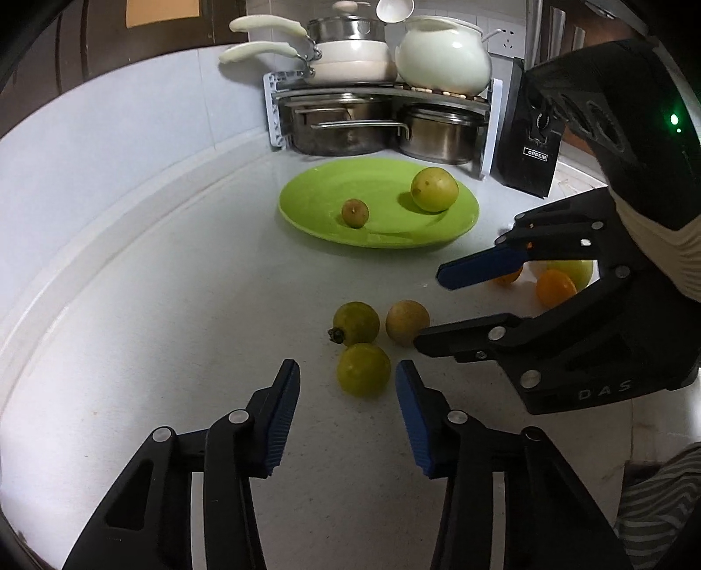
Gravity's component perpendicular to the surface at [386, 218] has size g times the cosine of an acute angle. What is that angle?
Approx. 1°.
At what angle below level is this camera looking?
Approx. 44°.
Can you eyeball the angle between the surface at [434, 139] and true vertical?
Approx. 3°.
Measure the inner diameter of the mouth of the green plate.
Approx. 19.9cm.
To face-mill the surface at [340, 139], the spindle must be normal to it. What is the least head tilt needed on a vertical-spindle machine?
Approx. 80°.
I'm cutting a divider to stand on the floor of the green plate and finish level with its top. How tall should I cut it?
Approx. 1.6cm.
